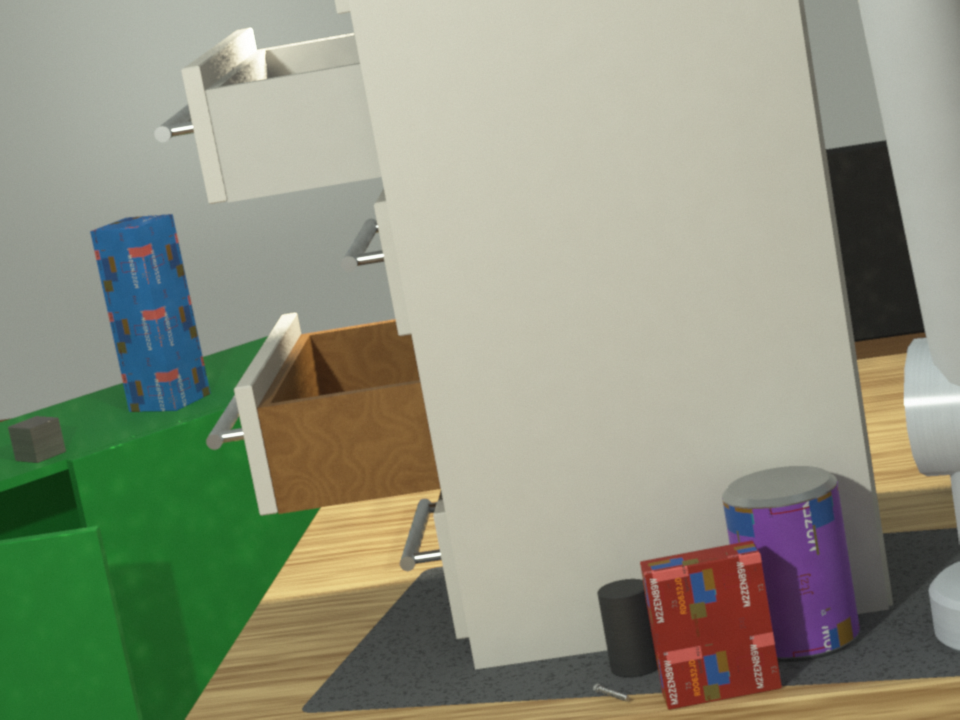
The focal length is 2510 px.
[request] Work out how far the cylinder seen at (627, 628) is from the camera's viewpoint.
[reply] about 1.61 m
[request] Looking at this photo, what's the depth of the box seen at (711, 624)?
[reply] about 1.54 m
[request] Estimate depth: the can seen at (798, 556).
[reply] about 1.58 m
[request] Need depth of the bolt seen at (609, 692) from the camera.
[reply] about 1.59 m
